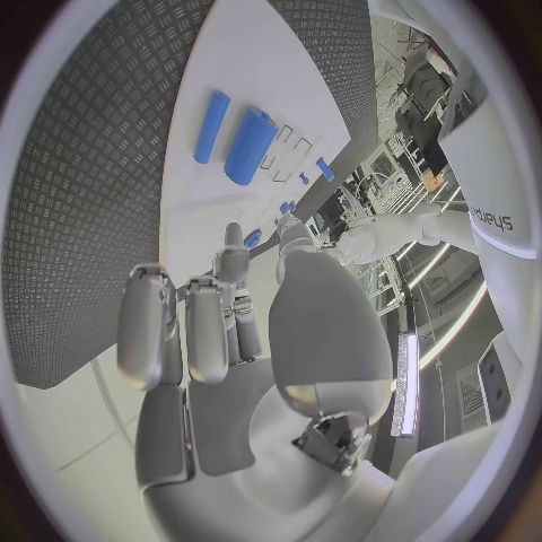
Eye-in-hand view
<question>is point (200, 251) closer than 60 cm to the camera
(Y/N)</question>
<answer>Y</answer>
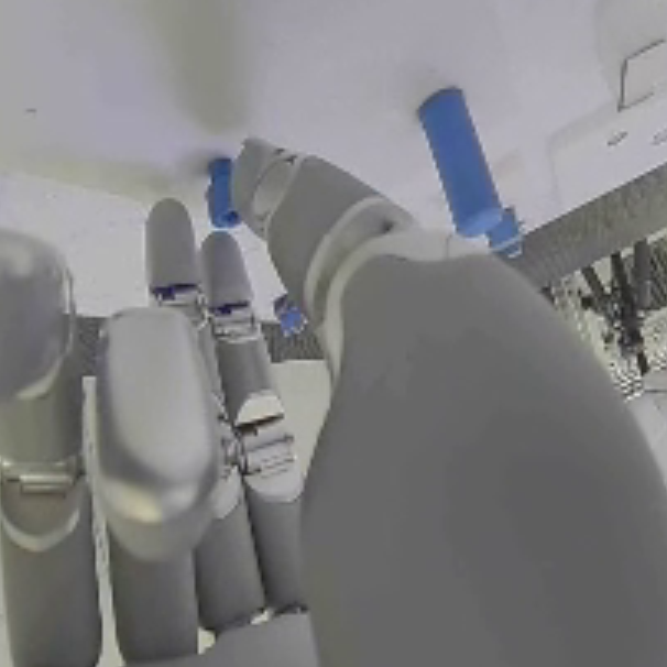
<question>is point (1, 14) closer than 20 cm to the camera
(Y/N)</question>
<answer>Y</answer>
